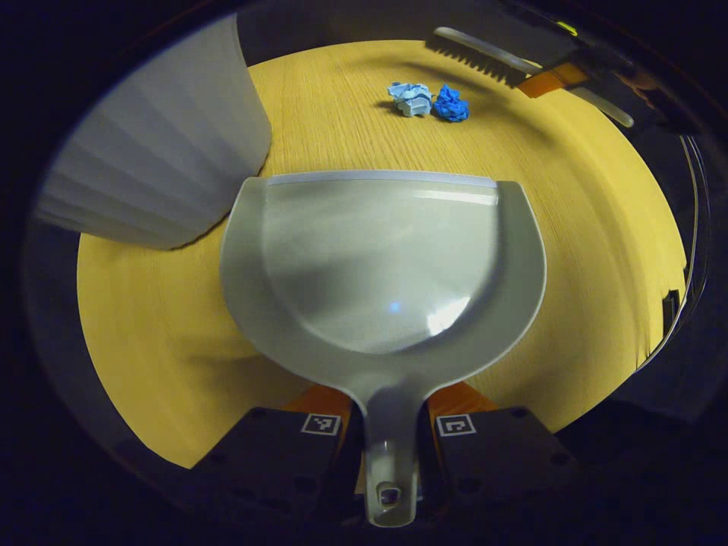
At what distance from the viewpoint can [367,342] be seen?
148 mm

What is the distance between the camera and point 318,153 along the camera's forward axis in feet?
0.642

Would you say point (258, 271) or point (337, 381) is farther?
point (258, 271)

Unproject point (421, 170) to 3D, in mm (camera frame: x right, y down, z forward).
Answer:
(47, -101, 188)

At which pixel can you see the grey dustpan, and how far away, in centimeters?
[382,265], 15.8 centimeters

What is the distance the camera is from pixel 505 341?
0.366 feet

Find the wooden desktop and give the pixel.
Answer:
(571, 227)

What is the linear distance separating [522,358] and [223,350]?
26.1 cm

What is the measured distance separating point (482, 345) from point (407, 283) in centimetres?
6.5

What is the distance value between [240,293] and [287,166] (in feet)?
0.463

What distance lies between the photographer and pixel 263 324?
0.128m

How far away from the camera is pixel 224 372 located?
0.180 metres

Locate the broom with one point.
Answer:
(487, 55)

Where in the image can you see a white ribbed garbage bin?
(153,159)

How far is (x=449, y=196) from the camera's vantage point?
0.156 m

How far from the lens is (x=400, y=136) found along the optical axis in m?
0.192

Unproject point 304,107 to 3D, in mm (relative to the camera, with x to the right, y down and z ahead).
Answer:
(-72, -207, 203)

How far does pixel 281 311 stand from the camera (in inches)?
5.88

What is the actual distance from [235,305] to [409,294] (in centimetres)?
10.6
